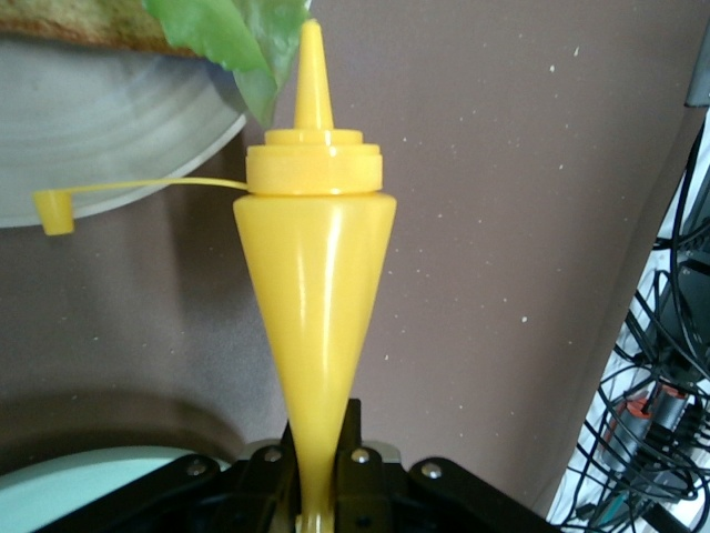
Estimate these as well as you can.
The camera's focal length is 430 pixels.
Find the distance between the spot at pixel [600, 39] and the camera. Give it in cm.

around 24.8 centimetres

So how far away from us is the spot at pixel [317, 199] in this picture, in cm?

around 10.8 centimetres

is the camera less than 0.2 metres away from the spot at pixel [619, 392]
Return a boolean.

false

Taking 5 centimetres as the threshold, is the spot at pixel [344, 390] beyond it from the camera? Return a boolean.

true

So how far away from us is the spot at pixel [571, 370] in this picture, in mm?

around 409 millimetres

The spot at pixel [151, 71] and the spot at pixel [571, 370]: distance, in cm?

around 41.6 centimetres

